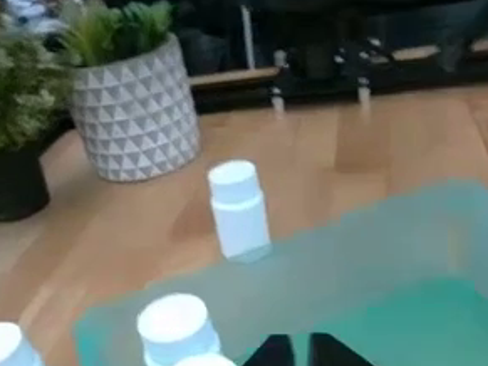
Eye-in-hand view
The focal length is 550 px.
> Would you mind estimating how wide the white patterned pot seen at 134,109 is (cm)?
12.0
